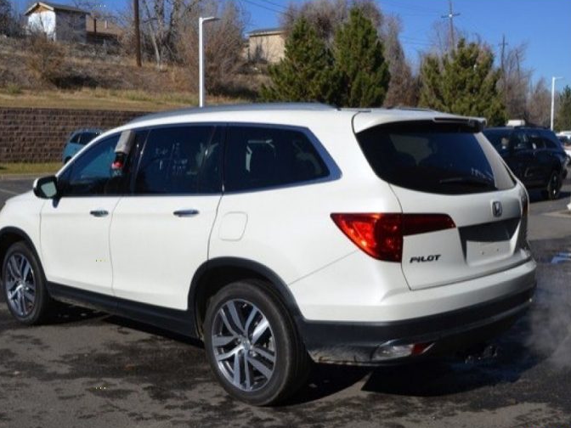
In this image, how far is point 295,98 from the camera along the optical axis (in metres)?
32.1

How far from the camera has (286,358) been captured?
15.8ft

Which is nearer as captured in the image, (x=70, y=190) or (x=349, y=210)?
(x=349, y=210)

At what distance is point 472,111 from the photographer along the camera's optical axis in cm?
3796

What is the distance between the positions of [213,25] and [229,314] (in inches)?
2029

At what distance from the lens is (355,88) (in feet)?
109

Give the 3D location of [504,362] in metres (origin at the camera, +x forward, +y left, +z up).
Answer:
(6.10, -1.64, -1.11)

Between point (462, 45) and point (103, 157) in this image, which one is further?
point (462, 45)

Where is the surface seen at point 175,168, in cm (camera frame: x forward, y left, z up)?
(567, 78, 32)

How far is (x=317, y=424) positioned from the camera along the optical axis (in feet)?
15.7

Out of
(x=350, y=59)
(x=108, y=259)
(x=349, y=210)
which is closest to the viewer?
(x=349, y=210)

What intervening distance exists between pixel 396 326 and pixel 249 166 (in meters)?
1.44

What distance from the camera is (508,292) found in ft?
16.8

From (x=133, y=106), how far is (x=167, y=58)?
20672 mm

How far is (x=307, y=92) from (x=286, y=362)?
27.8 m

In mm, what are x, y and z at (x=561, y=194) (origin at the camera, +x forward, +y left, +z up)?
(21561, -7306, 529)

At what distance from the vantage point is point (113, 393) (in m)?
5.34

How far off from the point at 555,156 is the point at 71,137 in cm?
1549

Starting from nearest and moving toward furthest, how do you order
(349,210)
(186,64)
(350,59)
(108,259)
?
(349,210) → (108,259) → (350,59) → (186,64)

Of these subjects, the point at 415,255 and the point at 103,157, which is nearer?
the point at 415,255

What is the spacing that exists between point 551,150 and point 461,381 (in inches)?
606

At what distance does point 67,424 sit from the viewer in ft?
15.6

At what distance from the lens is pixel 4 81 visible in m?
43.1
